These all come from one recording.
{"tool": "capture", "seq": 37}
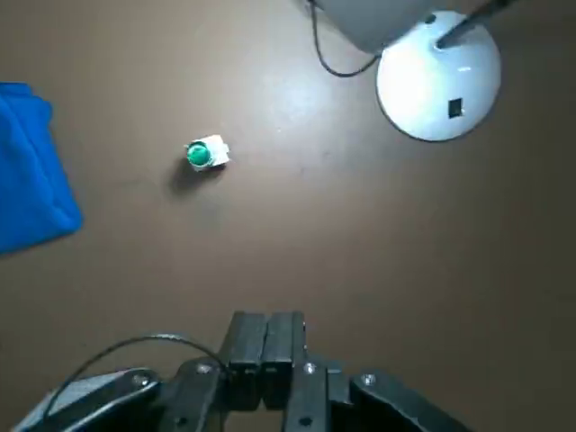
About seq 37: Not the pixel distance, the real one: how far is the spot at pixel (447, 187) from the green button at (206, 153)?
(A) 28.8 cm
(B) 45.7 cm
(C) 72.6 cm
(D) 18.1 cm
A

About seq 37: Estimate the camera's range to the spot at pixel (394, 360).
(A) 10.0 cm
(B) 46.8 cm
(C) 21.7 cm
B

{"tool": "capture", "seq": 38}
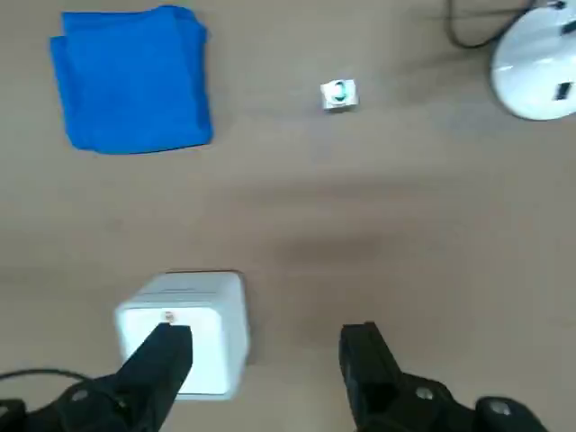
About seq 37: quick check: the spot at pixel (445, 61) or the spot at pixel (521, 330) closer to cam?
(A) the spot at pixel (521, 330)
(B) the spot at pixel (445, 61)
B

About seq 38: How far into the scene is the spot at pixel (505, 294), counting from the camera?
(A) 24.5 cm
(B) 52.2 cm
B

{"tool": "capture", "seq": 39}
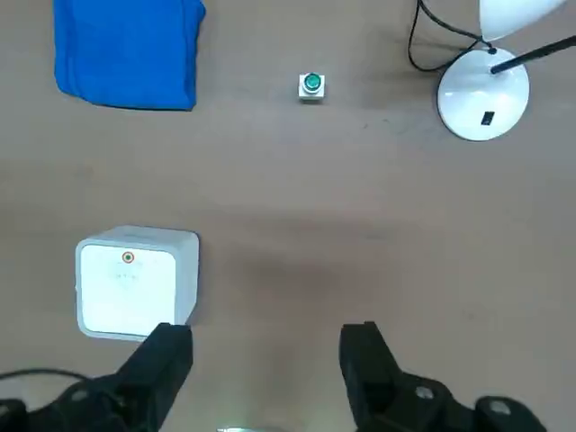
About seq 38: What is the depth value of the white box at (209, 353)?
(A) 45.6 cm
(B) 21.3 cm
A

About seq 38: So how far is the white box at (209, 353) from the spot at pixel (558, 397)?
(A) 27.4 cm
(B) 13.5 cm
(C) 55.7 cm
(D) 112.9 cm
C

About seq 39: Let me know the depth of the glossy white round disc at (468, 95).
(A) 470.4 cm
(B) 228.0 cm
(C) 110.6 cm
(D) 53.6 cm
D

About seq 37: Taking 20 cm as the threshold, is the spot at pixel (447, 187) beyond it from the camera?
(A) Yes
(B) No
A

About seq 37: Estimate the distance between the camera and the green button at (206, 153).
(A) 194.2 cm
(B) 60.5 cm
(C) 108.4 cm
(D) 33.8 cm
D

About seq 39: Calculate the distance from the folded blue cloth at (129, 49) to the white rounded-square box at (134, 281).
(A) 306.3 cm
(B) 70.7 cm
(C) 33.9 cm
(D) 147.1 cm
C

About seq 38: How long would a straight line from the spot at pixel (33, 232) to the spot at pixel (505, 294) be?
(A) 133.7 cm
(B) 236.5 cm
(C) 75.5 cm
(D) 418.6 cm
C

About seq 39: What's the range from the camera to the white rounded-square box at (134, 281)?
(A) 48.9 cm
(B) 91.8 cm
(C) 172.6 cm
A

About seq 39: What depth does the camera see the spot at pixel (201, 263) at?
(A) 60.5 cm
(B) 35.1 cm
A

